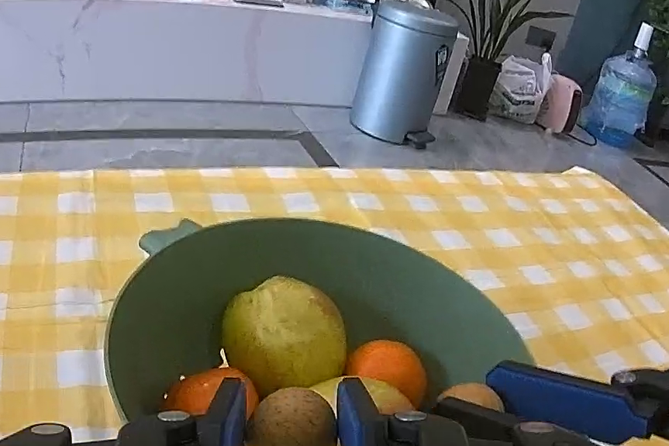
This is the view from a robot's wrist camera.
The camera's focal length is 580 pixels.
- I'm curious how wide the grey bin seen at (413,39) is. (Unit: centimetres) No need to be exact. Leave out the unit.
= 24
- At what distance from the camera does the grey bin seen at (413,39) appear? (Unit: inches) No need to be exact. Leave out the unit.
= 60
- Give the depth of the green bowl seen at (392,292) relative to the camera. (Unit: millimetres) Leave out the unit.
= 324
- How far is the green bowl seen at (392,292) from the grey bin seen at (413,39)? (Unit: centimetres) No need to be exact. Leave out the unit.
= 138
